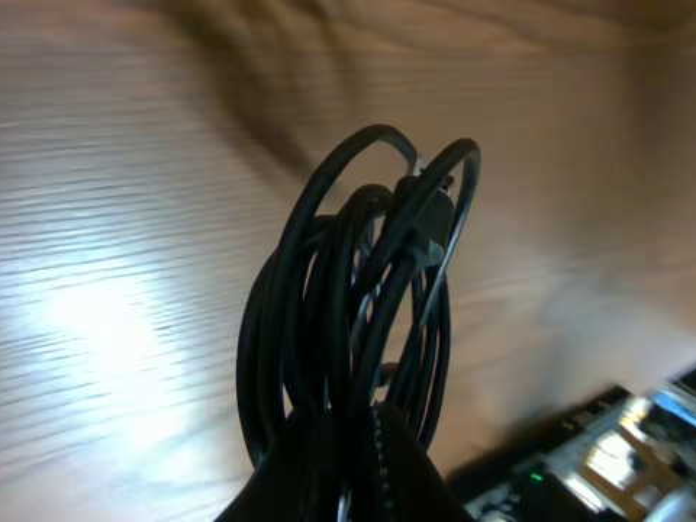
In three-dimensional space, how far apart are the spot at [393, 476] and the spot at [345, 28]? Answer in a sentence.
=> A straight line from the spot at [393, 476] to the spot at [345, 28] would be 194 mm long.
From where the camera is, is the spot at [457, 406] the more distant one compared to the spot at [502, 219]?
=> yep
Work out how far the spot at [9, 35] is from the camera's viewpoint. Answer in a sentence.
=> The distance between the lens and the spot at [9, 35] is 149 mm.
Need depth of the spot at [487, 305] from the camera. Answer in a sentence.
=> The photo places the spot at [487, 305] at a depth of 359 mm.
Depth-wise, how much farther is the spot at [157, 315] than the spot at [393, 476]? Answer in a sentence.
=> The additional distance from the camera to the spot at [157, 315], beyond the spot at [393, 476], is 155 mm.
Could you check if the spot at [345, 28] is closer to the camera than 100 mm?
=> nope
